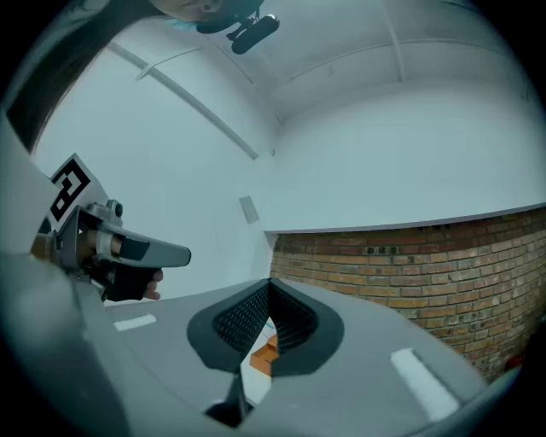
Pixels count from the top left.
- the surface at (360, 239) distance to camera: 70 centimeters
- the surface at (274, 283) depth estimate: 10 centimeters
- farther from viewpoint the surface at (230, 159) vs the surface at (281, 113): The surface at (281, 113)
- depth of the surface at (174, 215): 68 centimeters
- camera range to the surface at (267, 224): 104 centimeters
